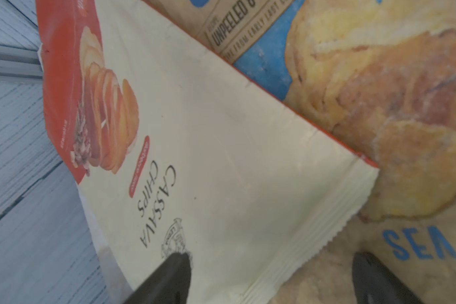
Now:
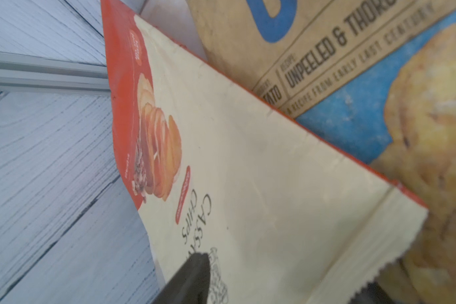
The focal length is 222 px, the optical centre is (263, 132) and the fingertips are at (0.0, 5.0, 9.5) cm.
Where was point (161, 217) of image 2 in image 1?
[110, 191]
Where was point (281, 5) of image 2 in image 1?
out of view
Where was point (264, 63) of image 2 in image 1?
[194, 26]
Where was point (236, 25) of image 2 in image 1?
out of view
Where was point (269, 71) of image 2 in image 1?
[199, 33]
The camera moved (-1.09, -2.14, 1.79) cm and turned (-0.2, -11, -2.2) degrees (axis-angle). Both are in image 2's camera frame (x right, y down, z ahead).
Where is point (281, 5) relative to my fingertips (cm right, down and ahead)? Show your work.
Same point in image 1: out of view, so can't triangulate
Depth by eye ≈ 7.6 cm
Right of the camera ≈ 0.6 cm
Down from the camera ≈ -4.1 cm
From the fingertips = (right, down, depth) - fingertips = (0.6, -4.1, 7.6) - (0.0, 5.0, 9.5) = (0.6, -9.1, -1.9) cm
Between the fingers? no
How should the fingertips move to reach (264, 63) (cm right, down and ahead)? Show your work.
Same point in image 1: (194, 26)
Lens distortion: small, but non-square pixels can throw off triangulation
Depth by eye ≈ 8.8 cm
Right of the camera ≈ 0.0 cm
Down from the camera ≈ -2.6 cm
From the fingertips = (right, down, depth) - fingertips = (0.0, -2.6, 8.8) - (0.0, 5.0, 9.5) = (0.0, -7.6, -0.7) cm
Between the fingers? no
